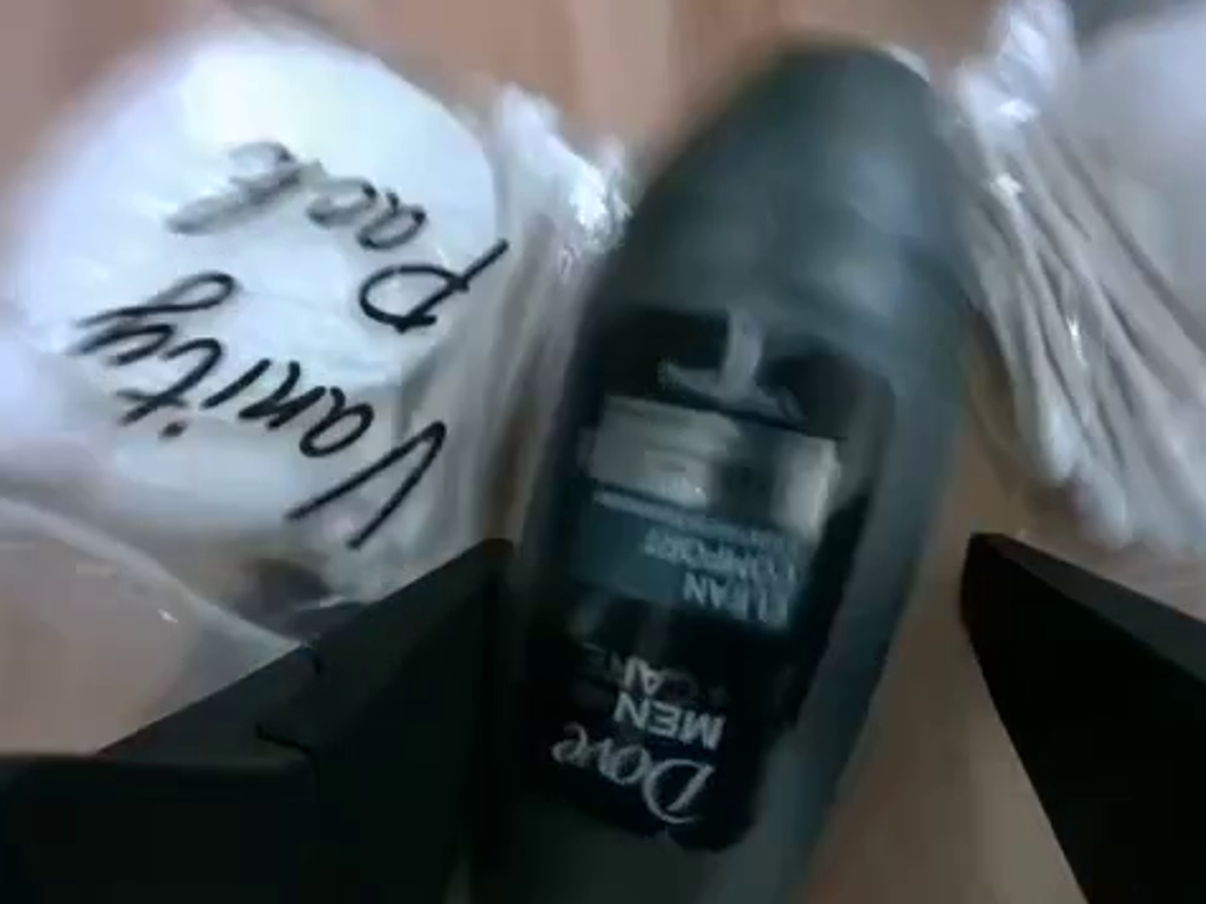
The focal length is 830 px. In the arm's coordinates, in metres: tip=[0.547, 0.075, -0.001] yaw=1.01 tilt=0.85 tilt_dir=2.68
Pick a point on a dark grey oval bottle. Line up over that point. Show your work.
Dark grey oval bottle: pixel (724, 372)
Where the gripper would land: (760, 583)
Error right in the image ≈ -0.001 m
Error up in the image ≈ 0.010 m
Image right, in the arm's axes = (cos(yaw), sin(yaw)) = (cos(1.01), sin(1.01)) = (0.532, 0.847)
Image up, in the arm's axes = (-sin(yaw), cos(yaw)) = (-0.847, 0.532)
Move = error right × image right + error up × image up = -0.001 × (0.532, 0.847) + 0.010 × (-0.847, 0.532) = (-0.009, 0.004) m
Goal = tip + move = (0.547, 0.075) + (-0.009, 0.004) = (0.538, 0.079) m
Distance to move = √((-0.009)² + 0.004²) = 0.010 m
Lined up to begin with (within 0.02 m)? 0.010 < 0.02, so yes
